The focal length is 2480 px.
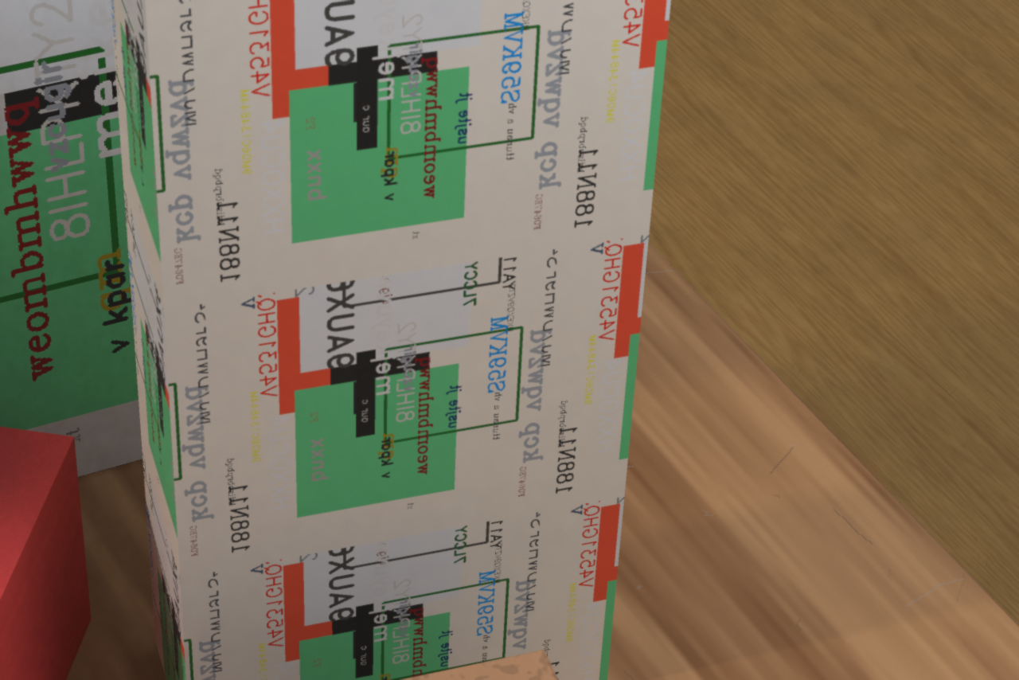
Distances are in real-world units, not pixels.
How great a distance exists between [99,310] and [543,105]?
0.496 feet

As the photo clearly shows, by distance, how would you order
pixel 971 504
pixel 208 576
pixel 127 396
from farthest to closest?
pixel 971 504 → pixel 127 396 → pixel 208 576

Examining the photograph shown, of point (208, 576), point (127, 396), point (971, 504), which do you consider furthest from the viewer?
point (971, 504)

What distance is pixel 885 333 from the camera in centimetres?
210.6

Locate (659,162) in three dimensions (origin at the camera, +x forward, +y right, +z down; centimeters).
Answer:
(229.0, 13.9, -16.4)

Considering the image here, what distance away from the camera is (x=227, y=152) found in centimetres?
39.8

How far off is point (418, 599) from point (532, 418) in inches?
1.83

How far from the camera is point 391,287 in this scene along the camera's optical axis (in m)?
0.426

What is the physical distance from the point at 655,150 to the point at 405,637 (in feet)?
0.379

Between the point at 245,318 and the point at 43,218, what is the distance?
0.332ft

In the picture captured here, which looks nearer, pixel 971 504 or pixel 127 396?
pixel 127 396

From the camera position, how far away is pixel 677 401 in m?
0.581

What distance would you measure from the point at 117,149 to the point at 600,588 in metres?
0.132

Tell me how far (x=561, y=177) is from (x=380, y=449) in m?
0.063

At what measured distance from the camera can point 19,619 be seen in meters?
0.465

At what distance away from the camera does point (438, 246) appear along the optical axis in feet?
1.389

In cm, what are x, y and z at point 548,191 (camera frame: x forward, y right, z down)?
(42.3, 0.7, -2.5)

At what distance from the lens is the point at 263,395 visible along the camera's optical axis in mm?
432

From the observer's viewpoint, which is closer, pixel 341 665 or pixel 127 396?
pixel 341 665

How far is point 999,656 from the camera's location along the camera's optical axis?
0.521 metres

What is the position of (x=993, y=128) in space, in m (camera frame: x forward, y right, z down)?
(2.357, 0.461, -0.201)

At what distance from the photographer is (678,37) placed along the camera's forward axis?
8.075 ft
